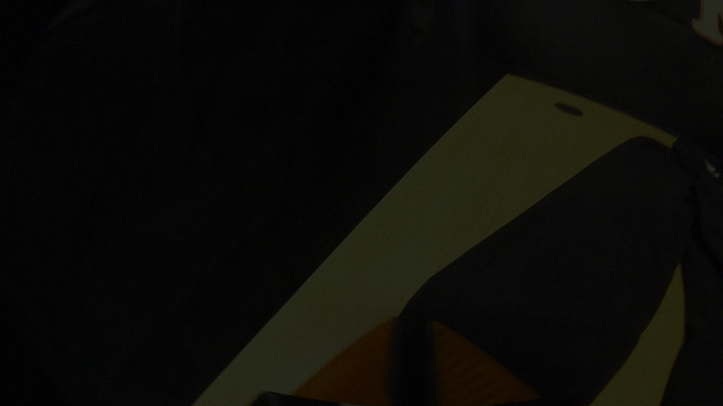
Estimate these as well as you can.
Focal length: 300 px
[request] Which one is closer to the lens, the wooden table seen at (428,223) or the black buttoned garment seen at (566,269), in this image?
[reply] black buttoned garment
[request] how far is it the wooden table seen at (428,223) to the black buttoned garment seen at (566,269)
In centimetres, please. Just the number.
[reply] 10.3
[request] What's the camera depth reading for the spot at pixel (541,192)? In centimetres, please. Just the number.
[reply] 21.8
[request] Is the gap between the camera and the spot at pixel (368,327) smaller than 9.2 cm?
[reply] no
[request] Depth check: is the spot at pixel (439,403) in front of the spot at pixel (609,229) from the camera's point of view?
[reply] yes
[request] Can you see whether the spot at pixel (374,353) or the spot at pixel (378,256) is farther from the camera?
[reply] spot at pixel (378,256)
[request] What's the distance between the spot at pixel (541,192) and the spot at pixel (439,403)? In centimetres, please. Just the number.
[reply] 21.8
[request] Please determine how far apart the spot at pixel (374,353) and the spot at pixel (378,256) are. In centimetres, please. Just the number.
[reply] 8.7
